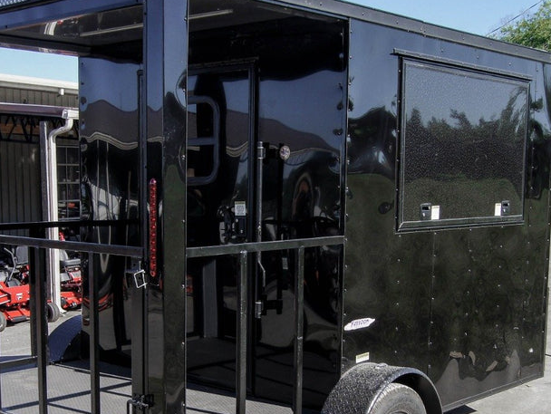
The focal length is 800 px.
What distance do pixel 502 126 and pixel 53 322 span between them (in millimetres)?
7738

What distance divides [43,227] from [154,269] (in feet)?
8.78

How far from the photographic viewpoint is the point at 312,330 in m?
4.65

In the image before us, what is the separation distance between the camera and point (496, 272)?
581 cm

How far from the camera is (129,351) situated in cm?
567

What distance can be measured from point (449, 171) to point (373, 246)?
3.09 ft

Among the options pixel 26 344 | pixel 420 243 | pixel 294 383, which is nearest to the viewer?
pixel 294 383

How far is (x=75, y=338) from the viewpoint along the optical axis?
19.3ft

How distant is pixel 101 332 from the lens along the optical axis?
5.73 metres

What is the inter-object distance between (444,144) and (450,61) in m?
0.52

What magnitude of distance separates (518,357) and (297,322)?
263 centimetres

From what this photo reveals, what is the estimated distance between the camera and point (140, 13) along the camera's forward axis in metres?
4.57

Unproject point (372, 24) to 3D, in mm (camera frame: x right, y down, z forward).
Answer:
(532, -1010, 4561)

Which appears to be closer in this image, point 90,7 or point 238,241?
point 90,7

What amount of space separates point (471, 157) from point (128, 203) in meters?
2.37

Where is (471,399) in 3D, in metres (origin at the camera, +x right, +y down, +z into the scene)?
(1.35, 1.33, 5.60)

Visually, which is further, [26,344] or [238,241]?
[26,344]

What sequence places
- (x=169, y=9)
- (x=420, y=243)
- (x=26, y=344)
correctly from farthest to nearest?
(x=26, y=344)
(x=420, y=243)
(x=169, y=9)

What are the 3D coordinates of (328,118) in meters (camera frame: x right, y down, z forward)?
(0.30, -0.50, 4.60)

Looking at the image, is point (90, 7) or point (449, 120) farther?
point (449, 120)

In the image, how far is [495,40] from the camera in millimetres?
5730

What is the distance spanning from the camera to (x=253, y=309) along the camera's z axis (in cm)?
503

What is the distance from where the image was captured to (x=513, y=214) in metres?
5.98
